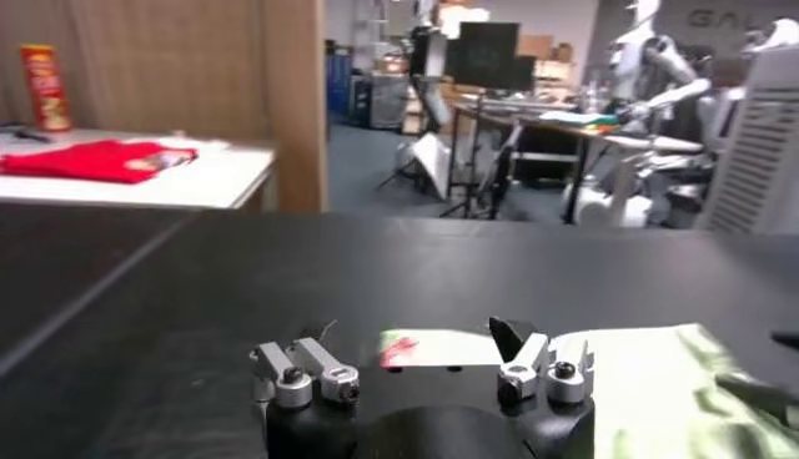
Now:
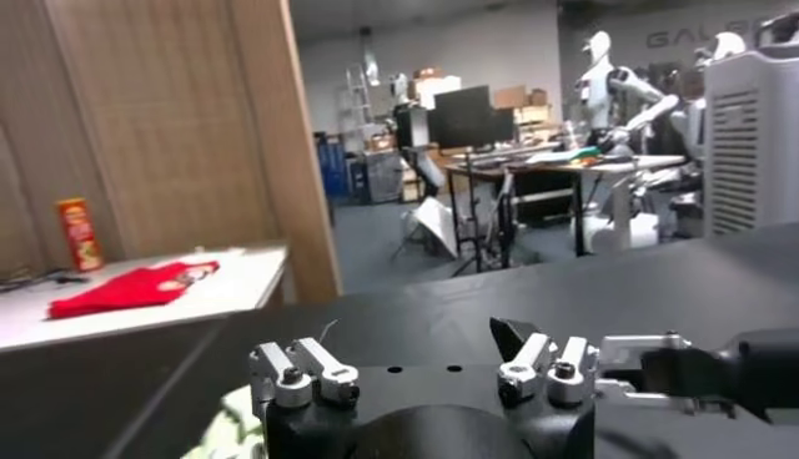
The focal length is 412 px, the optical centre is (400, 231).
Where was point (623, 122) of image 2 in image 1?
[646, 98]
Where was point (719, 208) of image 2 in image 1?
[721, 206]
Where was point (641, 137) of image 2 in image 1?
[655, 118]
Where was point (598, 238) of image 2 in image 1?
[588, 211]
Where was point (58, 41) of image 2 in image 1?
out of view
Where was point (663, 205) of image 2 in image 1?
[659, 192]
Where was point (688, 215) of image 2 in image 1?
[682, 207]
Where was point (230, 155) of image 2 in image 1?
[228, 36]
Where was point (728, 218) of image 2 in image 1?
[726, 218]
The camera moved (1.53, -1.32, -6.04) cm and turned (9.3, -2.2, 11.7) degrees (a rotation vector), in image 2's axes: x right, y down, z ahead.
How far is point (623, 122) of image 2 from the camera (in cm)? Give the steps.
Same point in image 1: (646, 98)
Lens distortion: small
Corrected for the turn = (646, 98) rotated by (-9.3, 2.2, -11.7) degrees = (631, 120)
Parallax in x = 631 - 623 = 8 px, too small to triangulate
Estimated depth ~ 279.4 cm
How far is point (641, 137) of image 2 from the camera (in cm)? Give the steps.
Same point in image 1: (655, 118)
Lens distortion: small
Corrected for the turn = (655, 118) rotated by (-9.3, 2.2, -11.7) degrees = (645, 136)
Parallax in x = 645 - 641 = 4 px, too small to triangulate
Estimated depth ~ 264.0 cm
